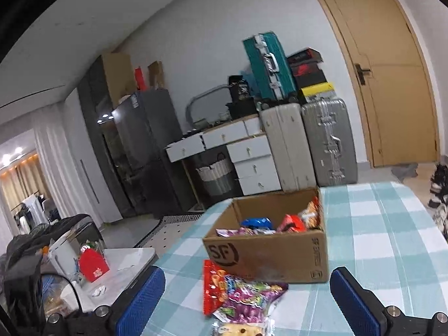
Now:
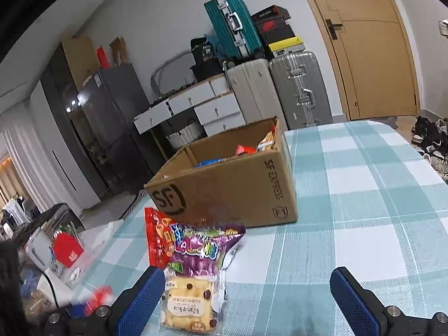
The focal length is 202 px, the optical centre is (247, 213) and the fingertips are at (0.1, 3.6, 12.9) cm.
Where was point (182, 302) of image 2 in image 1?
out of view
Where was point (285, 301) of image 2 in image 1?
out of view
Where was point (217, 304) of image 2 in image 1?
out of view
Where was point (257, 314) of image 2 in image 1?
out of view
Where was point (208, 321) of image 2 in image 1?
out of view
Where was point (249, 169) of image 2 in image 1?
[299, 243]
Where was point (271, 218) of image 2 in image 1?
[308, 278]
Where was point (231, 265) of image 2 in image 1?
[273, 313]
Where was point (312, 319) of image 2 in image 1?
out of view
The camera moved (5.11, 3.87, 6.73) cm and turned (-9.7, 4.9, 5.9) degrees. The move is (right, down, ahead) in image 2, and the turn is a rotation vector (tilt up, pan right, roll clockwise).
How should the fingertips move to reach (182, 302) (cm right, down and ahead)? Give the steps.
Same point in image 1: out of view, so can't triangulate
Depth ≈ 20.1 cm
Right of the camera ≈ -7.3 cm
Down from the camera ≈ 9.9 cm
From the fingertips = (right, down, depth) − fingertips = (-7.3, 9.9, 20.1) − (0.1, 3.6, 12.9) = (-7.4, 6.3, 7.2) cm
Between the fingers? no
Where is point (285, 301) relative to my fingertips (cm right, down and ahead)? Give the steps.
Same point in image 1: out of view, so can't triangulate
Depth ≈ 19.3 cm
Right of the camera ≈ 3.9 cm
Down from the camera ≈ 9.2 cm
From the fingertips = (right, down, depth) − fingertips = (3.9, 9.2, 19.3) − (0.1, 3.6, 12.9) = (3.8, 5.6, 6.4) cm
Between the fingers? no
